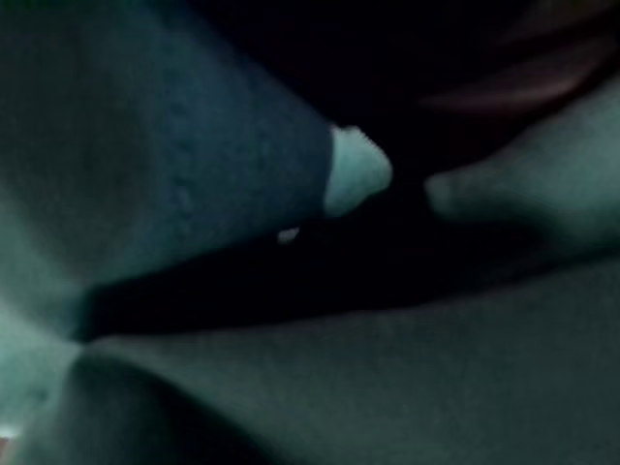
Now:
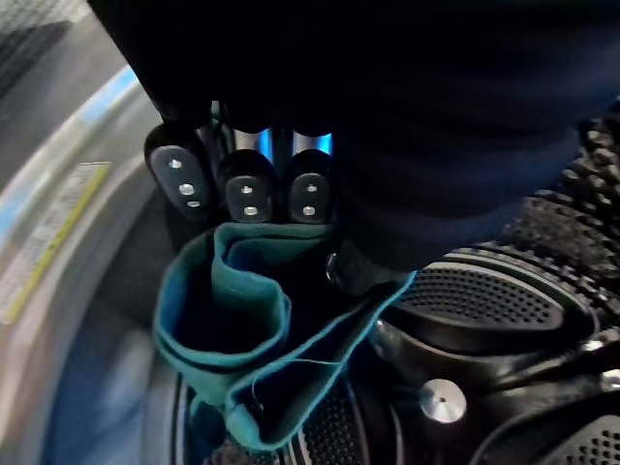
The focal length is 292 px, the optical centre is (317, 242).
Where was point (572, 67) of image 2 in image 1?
on the gripper
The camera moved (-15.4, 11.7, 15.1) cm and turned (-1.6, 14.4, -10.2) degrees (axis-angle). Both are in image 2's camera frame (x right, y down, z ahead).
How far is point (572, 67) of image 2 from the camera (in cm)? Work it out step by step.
In image 1: it moves with the camera, so can't triangulate
Estimated depth ≈ 4.5 cm
